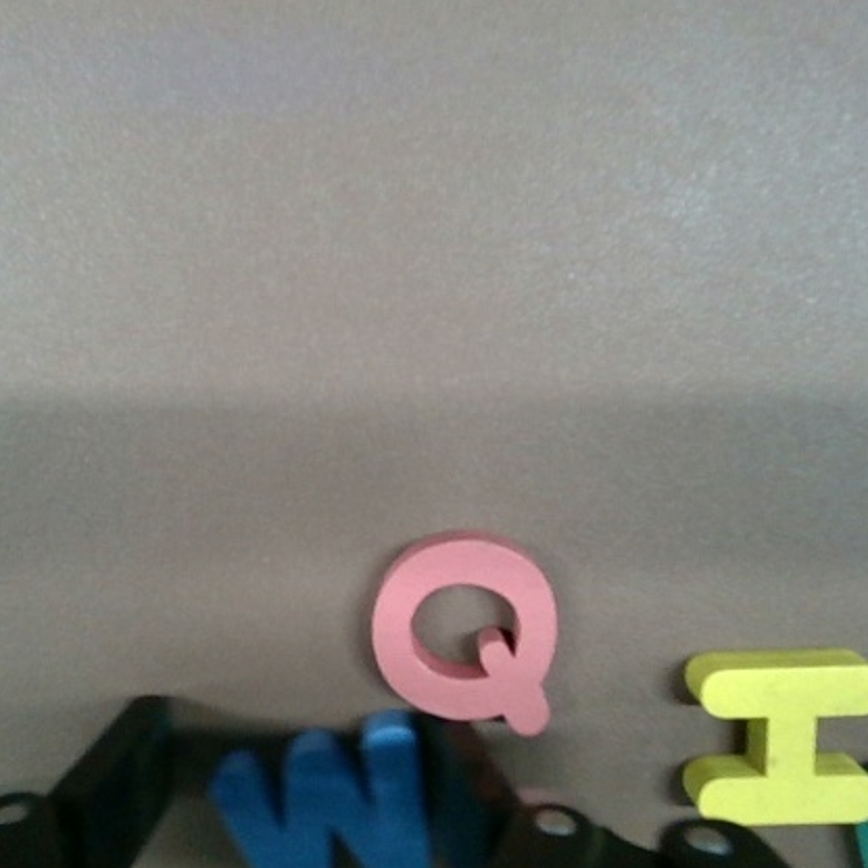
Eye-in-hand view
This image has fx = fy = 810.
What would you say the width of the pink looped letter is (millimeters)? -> 32
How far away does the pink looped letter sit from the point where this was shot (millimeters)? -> 143
